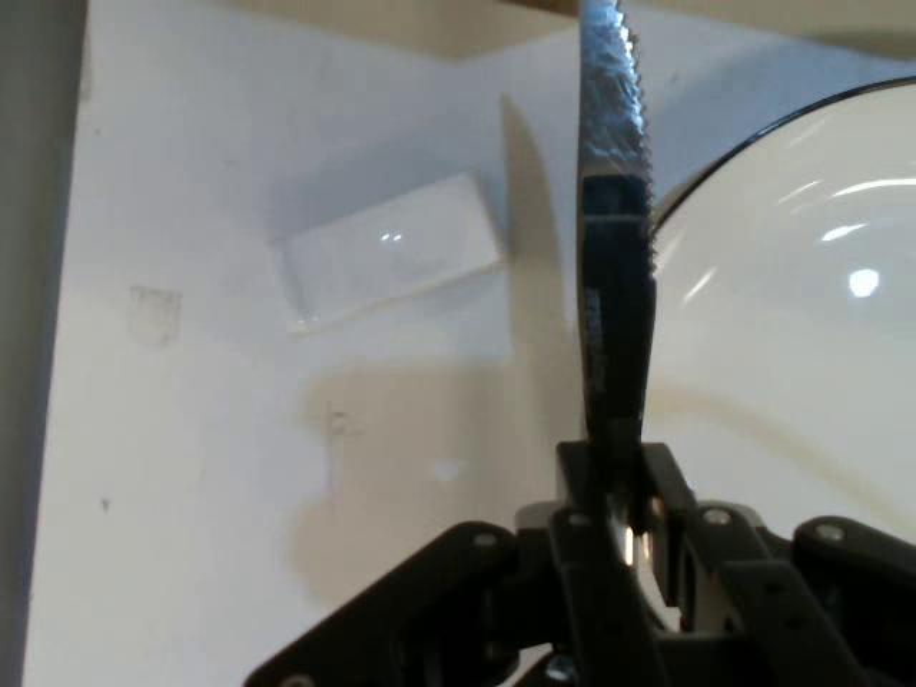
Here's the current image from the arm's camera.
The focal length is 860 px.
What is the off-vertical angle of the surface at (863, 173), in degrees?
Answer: 50
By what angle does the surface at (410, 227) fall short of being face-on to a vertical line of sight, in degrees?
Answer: 3
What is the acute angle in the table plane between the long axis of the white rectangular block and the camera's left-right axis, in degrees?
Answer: 19
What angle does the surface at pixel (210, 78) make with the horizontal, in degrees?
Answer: 0
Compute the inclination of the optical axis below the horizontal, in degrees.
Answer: 79
